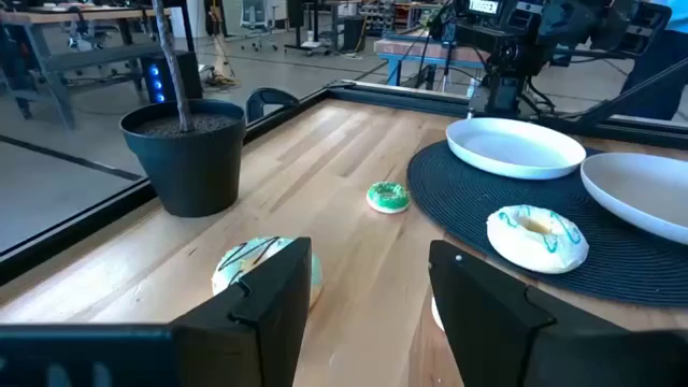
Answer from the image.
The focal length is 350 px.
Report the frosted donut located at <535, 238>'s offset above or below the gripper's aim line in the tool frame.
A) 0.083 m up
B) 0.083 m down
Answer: B)
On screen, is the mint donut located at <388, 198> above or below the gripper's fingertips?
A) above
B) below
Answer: A)
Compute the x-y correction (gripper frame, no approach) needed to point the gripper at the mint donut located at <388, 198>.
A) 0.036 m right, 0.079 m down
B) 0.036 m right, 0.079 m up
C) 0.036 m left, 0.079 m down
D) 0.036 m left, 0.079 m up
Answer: A)
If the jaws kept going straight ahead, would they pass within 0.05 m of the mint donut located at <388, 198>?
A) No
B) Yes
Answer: A)
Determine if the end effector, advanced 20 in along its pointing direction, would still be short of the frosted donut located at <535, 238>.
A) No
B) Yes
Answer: A)
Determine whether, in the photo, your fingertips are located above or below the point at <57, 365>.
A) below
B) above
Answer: B)
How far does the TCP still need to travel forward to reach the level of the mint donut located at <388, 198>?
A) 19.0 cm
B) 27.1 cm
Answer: B)
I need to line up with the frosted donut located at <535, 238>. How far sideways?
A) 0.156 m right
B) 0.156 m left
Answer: A)
